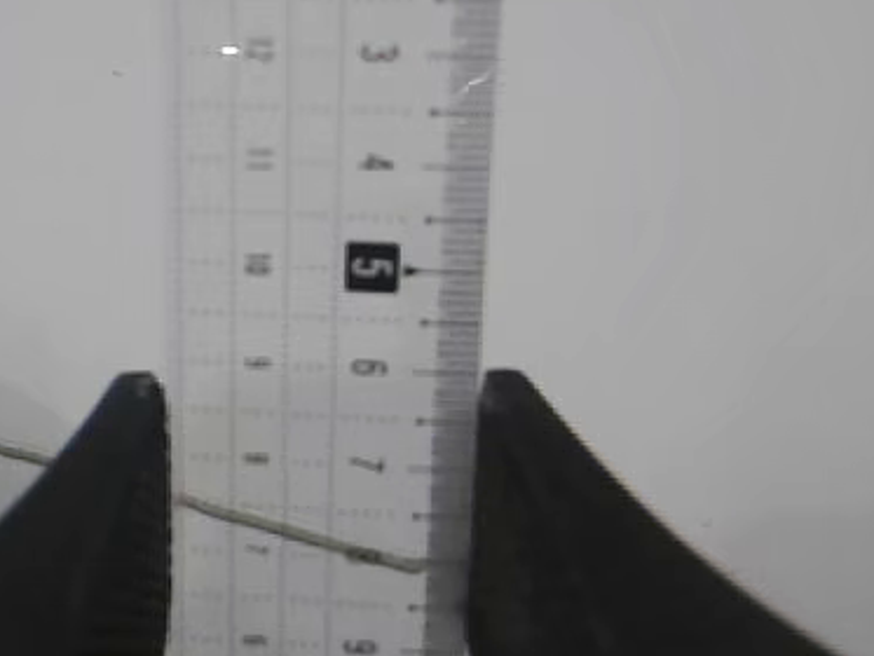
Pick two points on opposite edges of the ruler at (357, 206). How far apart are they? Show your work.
Physical size ≈ 3.0 cm
Endpoints: (177, 204), (486, 209)
Size in the image = √((486 - 177)² + (209 - 204)²) = 309 px
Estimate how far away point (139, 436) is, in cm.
9.9
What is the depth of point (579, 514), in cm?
8.8
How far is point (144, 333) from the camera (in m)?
0.348
